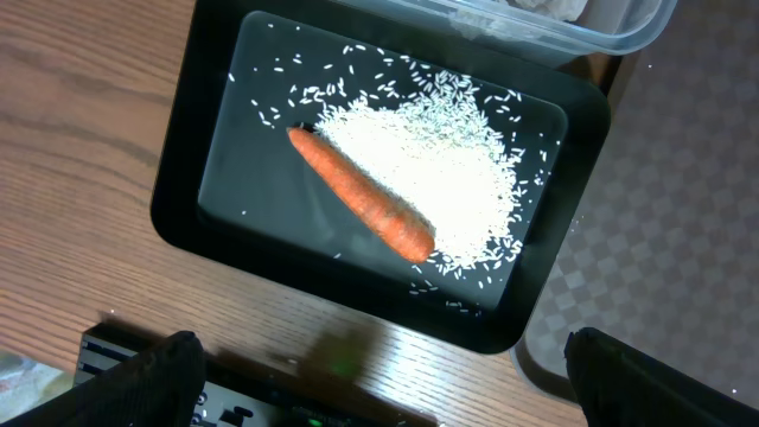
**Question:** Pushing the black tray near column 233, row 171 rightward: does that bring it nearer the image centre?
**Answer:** Yes

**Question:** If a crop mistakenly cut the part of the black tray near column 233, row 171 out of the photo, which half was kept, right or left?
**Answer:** Right

